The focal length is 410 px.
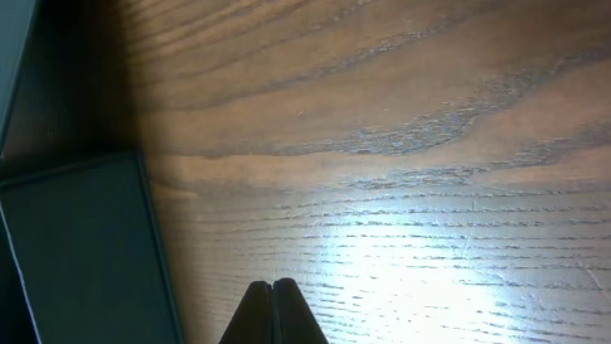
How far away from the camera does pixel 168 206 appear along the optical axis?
9.29 inches

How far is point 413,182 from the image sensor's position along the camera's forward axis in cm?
15.8

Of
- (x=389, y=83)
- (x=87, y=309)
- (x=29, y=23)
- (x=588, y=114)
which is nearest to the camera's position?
(x=588, y=114)

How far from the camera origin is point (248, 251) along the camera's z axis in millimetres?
212

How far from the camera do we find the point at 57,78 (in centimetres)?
26.3

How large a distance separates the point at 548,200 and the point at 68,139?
11.04 inches

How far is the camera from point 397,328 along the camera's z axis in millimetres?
179

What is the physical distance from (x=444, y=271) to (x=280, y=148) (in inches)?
3.29

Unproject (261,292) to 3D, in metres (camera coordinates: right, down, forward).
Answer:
(-0.009, 0.025, 0.084)

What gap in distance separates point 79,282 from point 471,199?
0.19 metres

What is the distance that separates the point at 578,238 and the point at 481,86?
56 millimetres

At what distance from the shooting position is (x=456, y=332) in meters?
0.17

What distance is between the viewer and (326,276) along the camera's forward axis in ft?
0.63

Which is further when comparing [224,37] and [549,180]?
[224,37]

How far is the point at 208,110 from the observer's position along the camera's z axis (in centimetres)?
20.0

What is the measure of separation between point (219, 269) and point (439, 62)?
6.14 inches

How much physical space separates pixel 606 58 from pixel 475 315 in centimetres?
9.6

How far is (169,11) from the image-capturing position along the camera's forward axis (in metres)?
0.20

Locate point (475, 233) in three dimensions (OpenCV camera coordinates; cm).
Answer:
(6.0, 2.2, 15.2)

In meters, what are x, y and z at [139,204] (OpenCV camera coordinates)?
(-0.098, 0.019, 0.234)

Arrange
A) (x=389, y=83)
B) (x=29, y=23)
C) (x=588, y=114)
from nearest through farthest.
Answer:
1. (x=588, y=114)
2. (x=389, y=83)
3. (x=29, y=23)

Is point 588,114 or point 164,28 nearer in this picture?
point 588,114

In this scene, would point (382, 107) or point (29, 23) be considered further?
point (29, 23)
